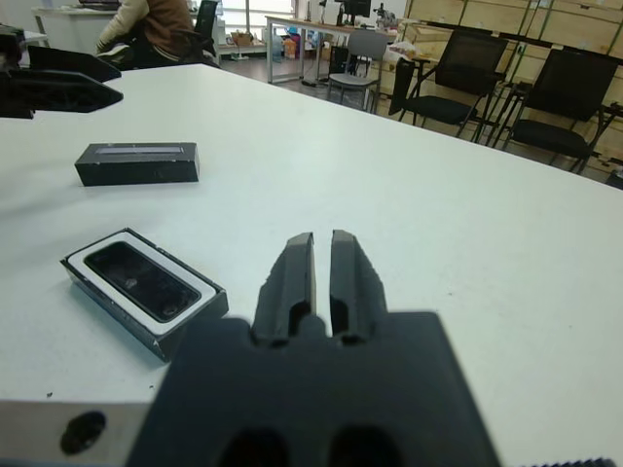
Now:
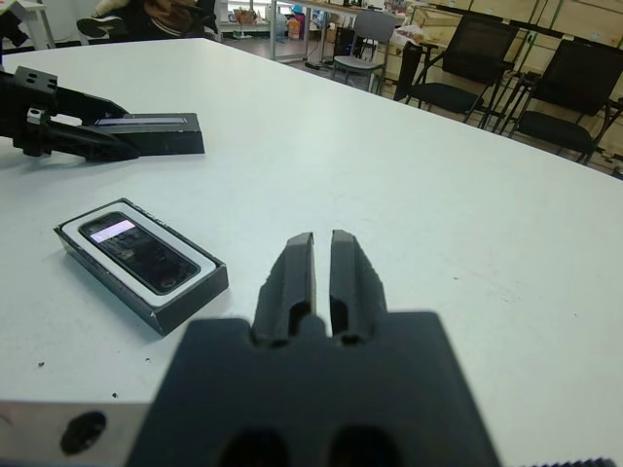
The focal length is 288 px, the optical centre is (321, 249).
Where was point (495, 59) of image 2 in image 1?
[487, 71]
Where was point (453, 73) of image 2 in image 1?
[445, 86]
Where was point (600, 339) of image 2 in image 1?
[596, 349]
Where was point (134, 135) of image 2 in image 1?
[136, 165]
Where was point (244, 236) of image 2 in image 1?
[243, 260]
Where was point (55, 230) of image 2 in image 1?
[62, 261]
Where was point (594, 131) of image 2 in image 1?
[588, 137]
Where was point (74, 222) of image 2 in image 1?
[80, 253]
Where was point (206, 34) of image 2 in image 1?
[205, 57]
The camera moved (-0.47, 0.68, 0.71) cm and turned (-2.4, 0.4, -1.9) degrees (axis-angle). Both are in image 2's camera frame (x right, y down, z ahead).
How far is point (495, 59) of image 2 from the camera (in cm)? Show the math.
Match in image 1: (487, 71)
Lens distortion: small
Corrected for the turn = (487, 71) rotated by (2.4, -0.4, 1.9) degrees = (495, 60)
Disparity in y = 60 − 59 = 1 px, too small to triangulate
Depth ≈ 189.8 cm
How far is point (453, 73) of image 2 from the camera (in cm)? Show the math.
Match in image 1: (445, 86)
Lens distortion: small
Corrected for the turn = (445, 86) rotated by (2.4, -0.4, 1.9) degrees = (451, 75)
Disparity in x = 451 − 453 = -2 px, too small to triangulate
Depth ≈ 208.5 cm
